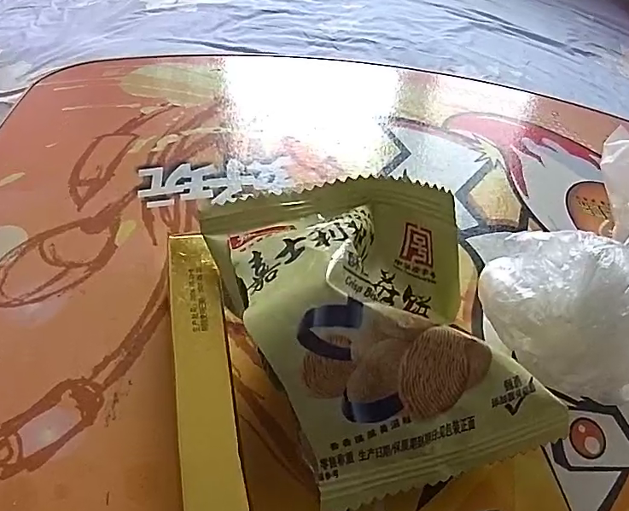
The surface at (2, 46) is farther from the camera than the surface at (457, 107) by 21 inches.
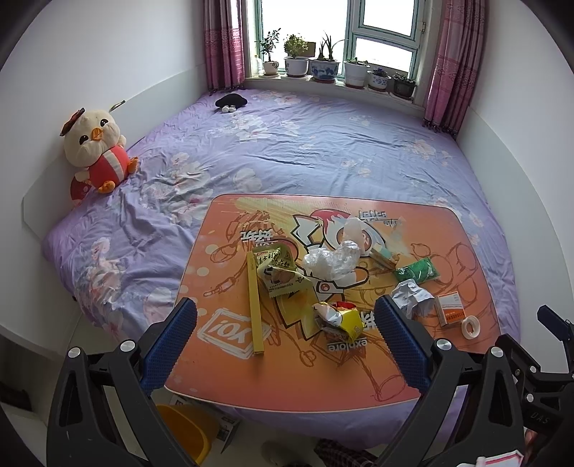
The surface at (262, 111) is farther from the camera than the surface at (433, 155) by 10 inches.
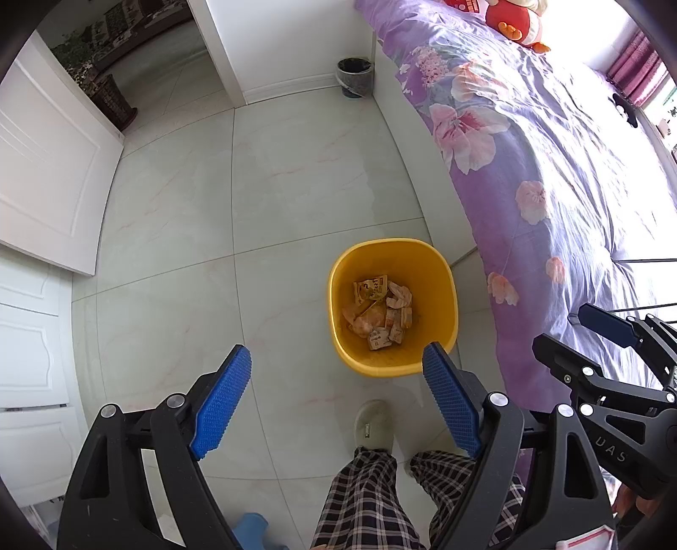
The surface at (374, 183) is farther from the camera than the surface at (385, 481) by 18 inches.
